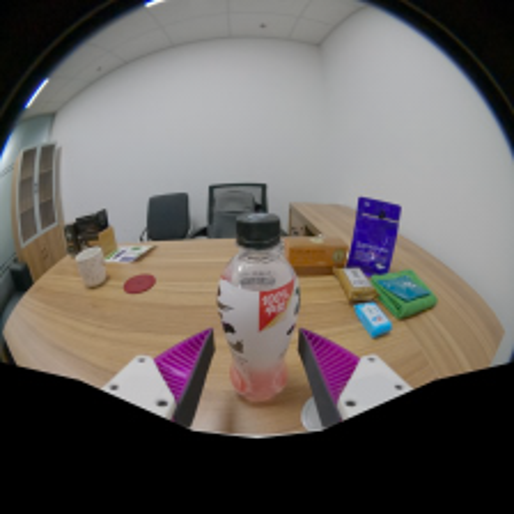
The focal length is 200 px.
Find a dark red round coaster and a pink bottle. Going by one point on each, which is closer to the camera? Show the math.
Dark red round coaster: at (141, 283), depth ~ 43.4 cm
Pink bottle: at (260, 292), depth ~ 12.8 cm
Depths: 12.8 < 43.4
Answer: pink bottle
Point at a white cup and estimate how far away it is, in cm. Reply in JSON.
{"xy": [90, 262], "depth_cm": 37.2}
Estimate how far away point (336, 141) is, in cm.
143.5
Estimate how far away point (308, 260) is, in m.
0.463
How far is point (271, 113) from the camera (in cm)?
143.4
